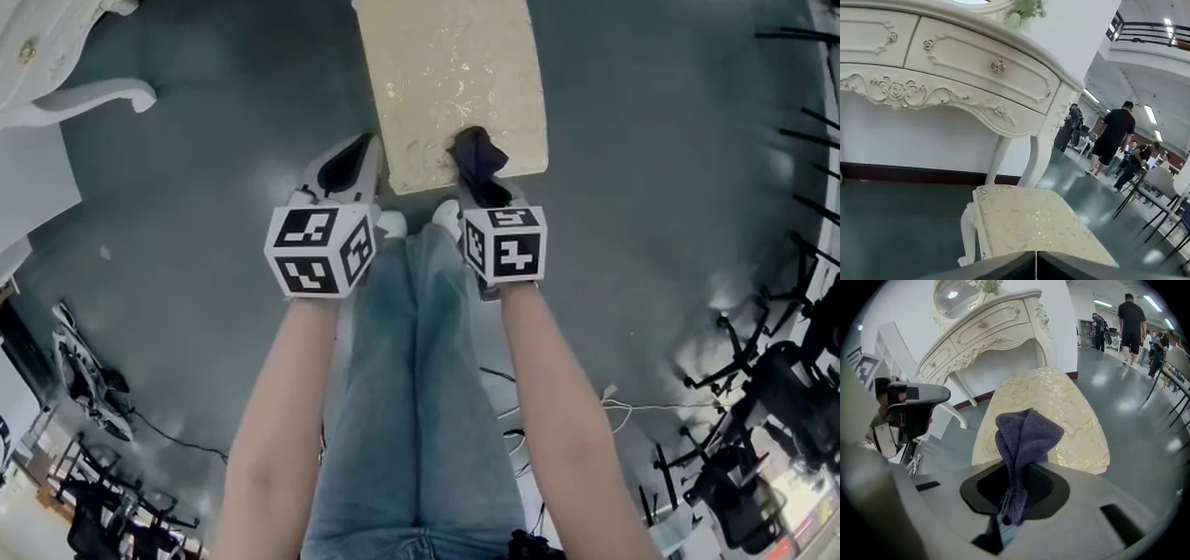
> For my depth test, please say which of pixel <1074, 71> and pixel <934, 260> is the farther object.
Pixel <1074, 71>.
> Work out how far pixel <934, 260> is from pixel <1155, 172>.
221.7 cm.
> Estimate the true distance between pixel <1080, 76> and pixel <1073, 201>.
116.8 cm.
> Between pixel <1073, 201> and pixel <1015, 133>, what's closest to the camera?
Pixel <1015, 133>.
